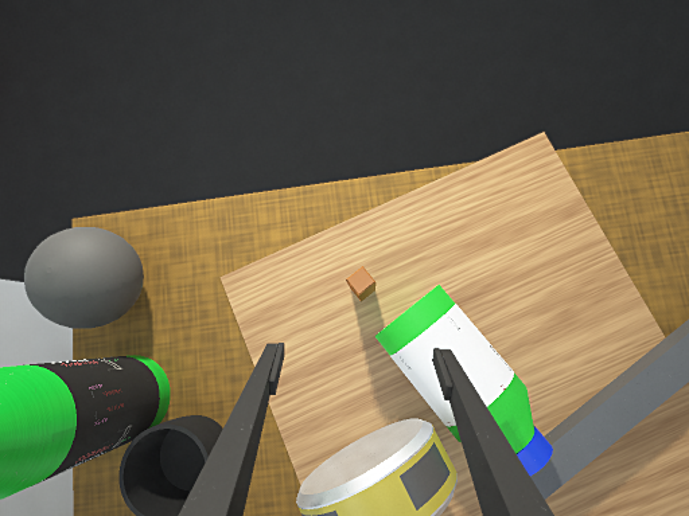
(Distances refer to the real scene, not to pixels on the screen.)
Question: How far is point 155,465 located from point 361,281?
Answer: about 18 cm

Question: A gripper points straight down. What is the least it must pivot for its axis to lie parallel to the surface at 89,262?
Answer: about 53°

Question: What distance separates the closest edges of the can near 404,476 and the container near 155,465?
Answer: about 5 cm

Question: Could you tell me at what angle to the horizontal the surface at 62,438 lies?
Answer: about 90°

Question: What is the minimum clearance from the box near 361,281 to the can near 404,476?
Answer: about 8 cm

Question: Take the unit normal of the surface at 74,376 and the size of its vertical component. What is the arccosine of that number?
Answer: about 90°

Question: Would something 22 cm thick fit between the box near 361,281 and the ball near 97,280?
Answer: no

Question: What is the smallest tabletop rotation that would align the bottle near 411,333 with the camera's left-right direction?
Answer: about 52°

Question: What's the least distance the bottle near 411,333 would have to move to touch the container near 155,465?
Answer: about 12 cm

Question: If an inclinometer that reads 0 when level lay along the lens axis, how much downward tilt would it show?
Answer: about 79°

